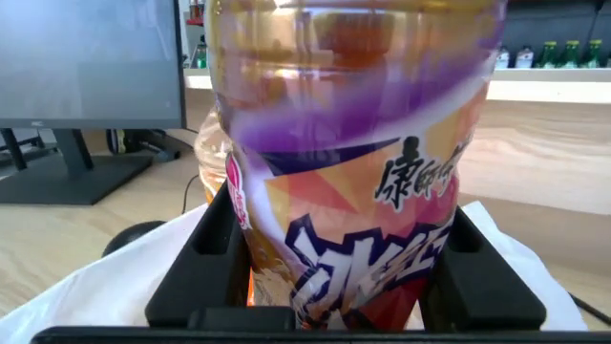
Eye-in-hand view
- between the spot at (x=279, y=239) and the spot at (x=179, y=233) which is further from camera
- the spot at (x=179, y=233)
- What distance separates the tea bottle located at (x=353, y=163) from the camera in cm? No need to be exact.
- about 6 centimetres
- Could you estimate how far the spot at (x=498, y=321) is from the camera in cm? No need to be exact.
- about 6 centimetres
